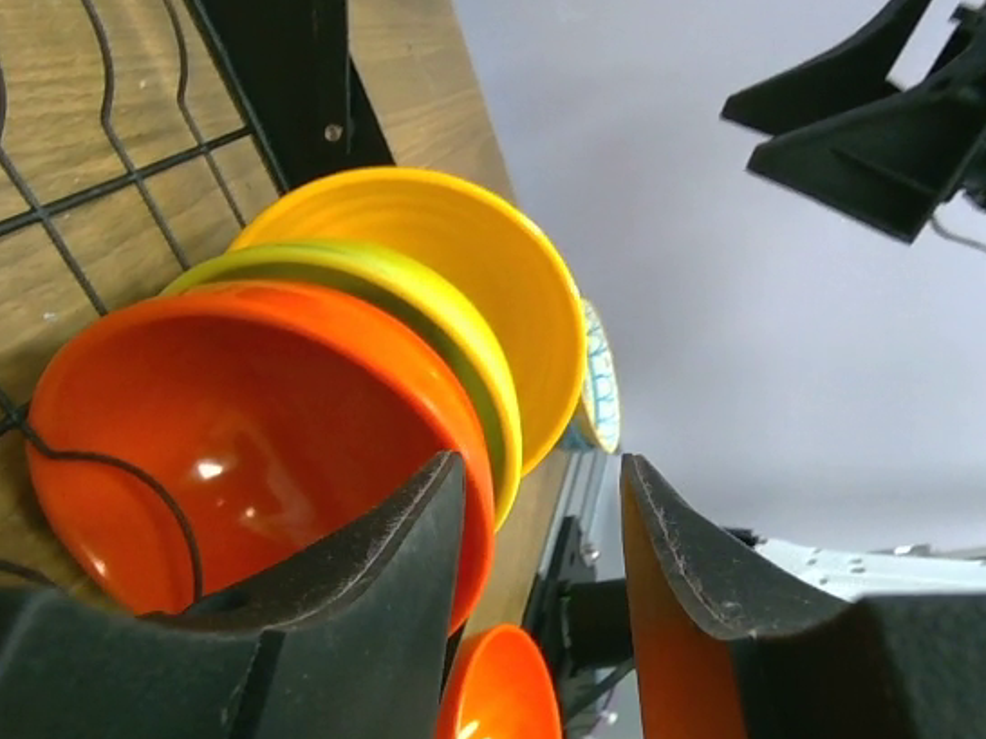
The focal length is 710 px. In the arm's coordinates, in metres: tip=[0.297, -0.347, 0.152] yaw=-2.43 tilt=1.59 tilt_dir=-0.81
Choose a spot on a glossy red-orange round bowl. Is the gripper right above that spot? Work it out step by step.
Glossy red-orange round bowl: pixel (280, 403)
Going straight down, the gripper lands at: (101, 565)
Offset right in the picture ≈ -0.002 m
Offset up in the picture ≈ 0.039 m
Picture right, in the arm's axes = (cos(yaw), sin(yaw)) = (cos(-2.43), sin(-2.43)) = (-0.757, -0.653)
Picture up, in the arm's axes = (-sin(yaw), cos(yaw)) = (0.653, -0.757)
Move = offset right × picture right + offset up × picture up = -0.002 × (-0.757, -0.653) + 0.039 × (0.653, -0.757) = (0.027, -0.028) m
New position = tip + move = (0.297, -0.347) + (0.027, -0.028) = (0.324, -0.375) m
Length of the move = √(0.027² + (-0.028)²) = 0.039 m
Lined up (within 0.02 m)? 0.039 ≥ 0.02, so no
